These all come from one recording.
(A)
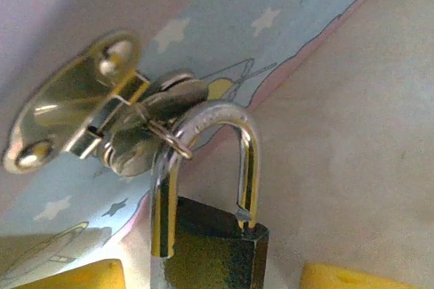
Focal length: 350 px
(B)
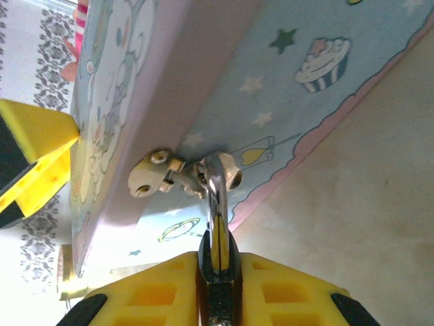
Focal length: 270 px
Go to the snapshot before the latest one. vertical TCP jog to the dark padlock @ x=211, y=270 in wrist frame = 0.8cm up
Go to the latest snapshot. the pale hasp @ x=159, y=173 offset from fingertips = 1.9cm left, then 3.3cm up, then 0.8cm forward
